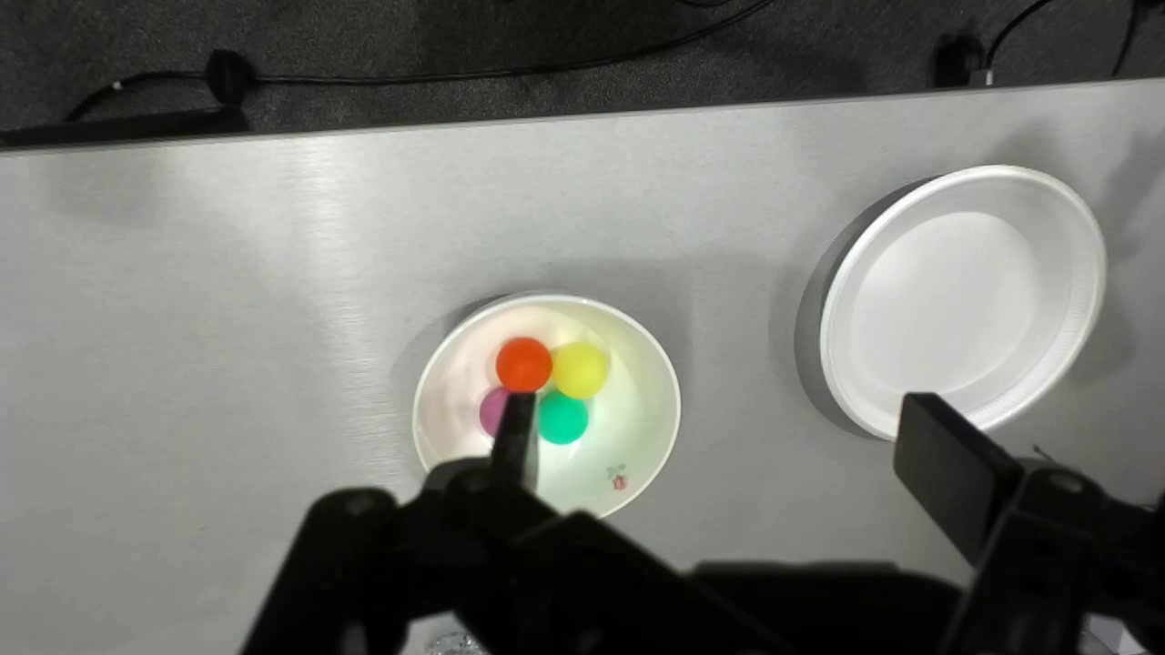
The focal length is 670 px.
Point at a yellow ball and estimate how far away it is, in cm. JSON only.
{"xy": [580, 360], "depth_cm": 46.4}
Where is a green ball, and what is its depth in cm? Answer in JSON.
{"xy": [560, 408], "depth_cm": 47.5}
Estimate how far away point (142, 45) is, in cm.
98.7
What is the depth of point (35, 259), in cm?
43.1
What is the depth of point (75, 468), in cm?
48.8
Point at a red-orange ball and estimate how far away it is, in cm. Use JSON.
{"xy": [523, 357], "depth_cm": 45.6}
